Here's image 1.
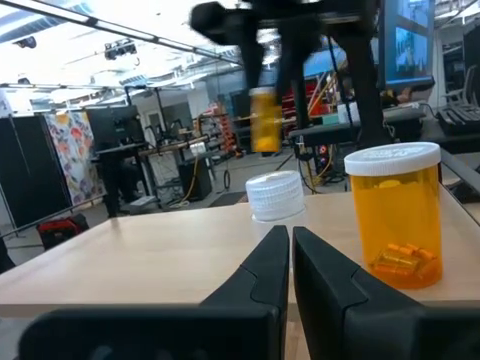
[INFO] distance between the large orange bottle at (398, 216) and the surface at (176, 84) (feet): 15.9
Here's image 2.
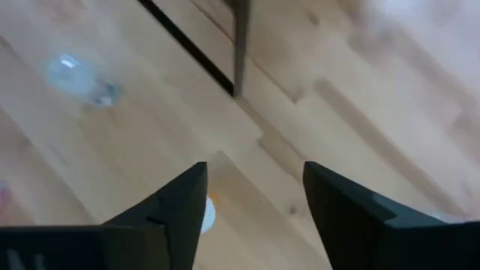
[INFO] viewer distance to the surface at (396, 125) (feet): 0.8
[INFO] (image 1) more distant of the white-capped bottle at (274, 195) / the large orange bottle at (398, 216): white-capped bottle
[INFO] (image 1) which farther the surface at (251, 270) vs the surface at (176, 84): surface at (176, 84)
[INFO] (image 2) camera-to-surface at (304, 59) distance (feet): 0.8
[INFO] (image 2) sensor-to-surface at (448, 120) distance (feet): 0.8
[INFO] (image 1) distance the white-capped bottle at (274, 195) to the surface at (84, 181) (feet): 15.6
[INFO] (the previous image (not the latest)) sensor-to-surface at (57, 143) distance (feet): 13.7
